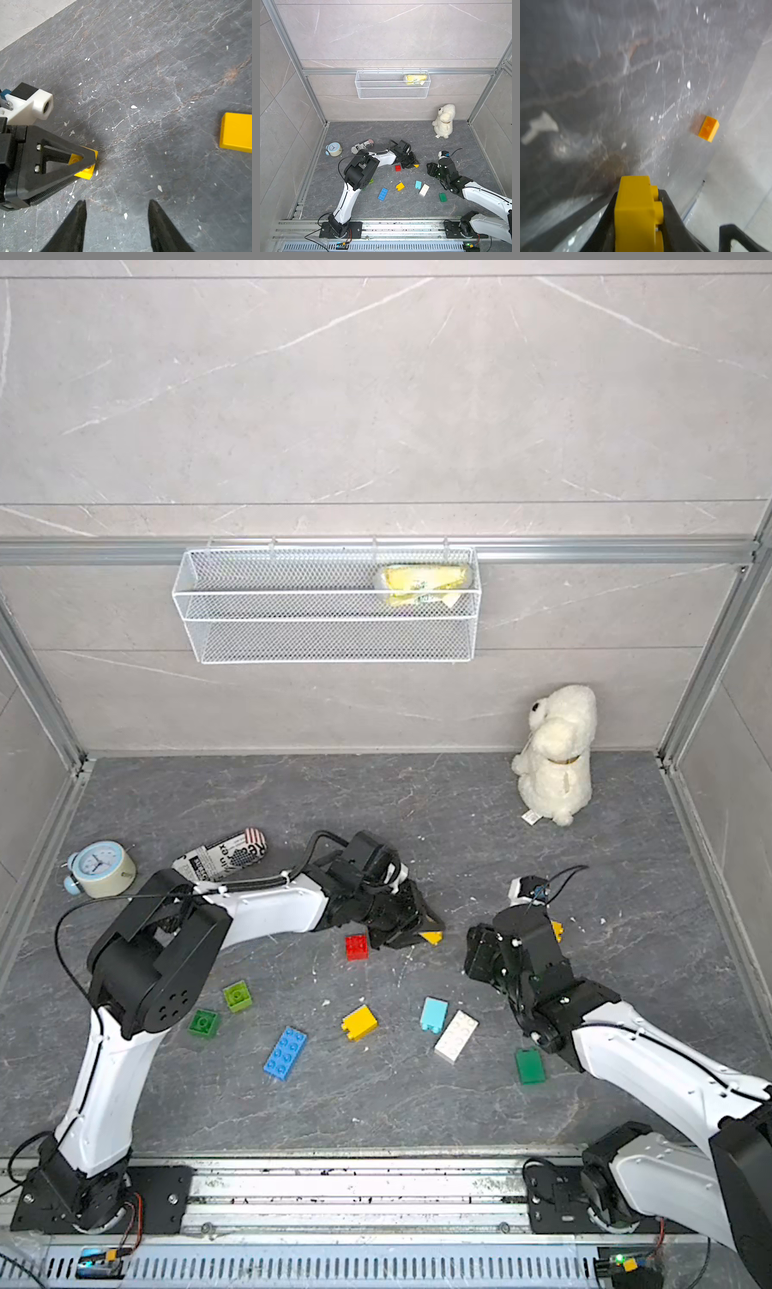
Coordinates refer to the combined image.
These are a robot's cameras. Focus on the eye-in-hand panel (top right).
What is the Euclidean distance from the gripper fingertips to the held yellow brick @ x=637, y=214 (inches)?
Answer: roughly 1.4 inches
